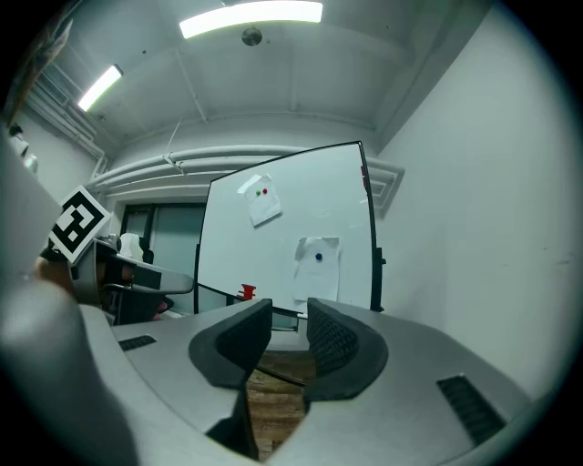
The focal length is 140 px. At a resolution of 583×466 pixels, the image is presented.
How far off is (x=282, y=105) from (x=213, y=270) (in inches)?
94.65

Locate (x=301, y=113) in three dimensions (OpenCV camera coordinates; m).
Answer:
(0.152, -1.902, 1.825)

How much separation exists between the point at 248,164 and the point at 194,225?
1200mm

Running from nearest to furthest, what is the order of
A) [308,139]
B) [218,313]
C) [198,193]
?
[218,313]
[198,193]
[308,139]

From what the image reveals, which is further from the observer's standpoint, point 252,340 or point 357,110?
point 357,110

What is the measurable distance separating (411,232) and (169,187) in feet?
10.067

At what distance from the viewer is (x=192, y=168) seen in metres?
1.321

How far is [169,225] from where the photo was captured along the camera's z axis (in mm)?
1712

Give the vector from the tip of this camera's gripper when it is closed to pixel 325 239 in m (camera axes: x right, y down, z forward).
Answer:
(0.161, -0.012, 0.505)

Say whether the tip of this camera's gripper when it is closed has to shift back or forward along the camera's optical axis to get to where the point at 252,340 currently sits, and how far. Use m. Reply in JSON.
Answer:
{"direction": "back", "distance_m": 0.030}

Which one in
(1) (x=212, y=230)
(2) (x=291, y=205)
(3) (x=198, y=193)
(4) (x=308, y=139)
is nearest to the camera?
(2) (x=291, y=205)

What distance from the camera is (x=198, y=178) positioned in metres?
1.522

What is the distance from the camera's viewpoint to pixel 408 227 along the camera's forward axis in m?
1.176

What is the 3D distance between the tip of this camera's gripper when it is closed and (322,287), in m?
0.528

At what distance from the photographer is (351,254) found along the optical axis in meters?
0.556

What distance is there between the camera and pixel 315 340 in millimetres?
87

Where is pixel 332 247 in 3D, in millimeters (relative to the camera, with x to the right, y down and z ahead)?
(183, 72, 592)

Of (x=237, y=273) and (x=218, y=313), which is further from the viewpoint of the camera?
(x=237, y=273)

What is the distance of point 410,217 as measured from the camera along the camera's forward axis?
3.774ft

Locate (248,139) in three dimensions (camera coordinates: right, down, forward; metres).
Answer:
(-0.617, -1.298, 1.704)

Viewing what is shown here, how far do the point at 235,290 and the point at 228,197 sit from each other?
0.639m

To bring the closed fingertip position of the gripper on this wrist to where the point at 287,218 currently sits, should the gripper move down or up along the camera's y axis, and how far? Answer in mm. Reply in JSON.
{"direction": "up", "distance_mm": 115}

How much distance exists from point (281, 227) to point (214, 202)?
0.655m

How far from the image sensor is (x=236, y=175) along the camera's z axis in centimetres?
95.4

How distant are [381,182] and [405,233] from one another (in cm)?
68.3

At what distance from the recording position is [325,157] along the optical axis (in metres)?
0.690

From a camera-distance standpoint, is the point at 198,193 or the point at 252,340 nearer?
the point at 252,340
